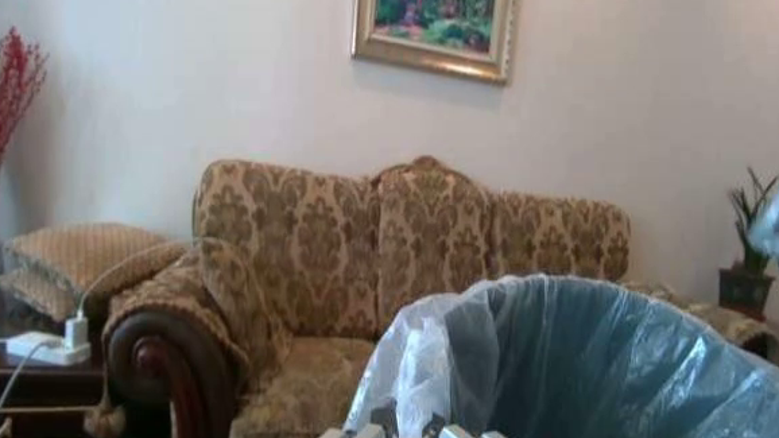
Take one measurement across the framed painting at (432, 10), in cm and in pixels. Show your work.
Real span ≈ 79.2 cm
Edge pixels: (356, 7), (512, 15)
Span in the image = √((512 - 356)² + (15 - 7)²) = 156 px
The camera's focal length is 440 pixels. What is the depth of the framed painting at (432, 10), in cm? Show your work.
Distance from the camera = focal length × real span / span in the image = 440 × 79.2 / 156 = 223.4 cm
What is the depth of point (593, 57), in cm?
237.3
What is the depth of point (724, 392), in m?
0.23
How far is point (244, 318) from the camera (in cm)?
135.8
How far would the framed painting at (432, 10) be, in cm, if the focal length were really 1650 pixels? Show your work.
Distance from the camera = focal length × real span / span in the image = 1650 × 79.2 / 156 = 837.7 cm
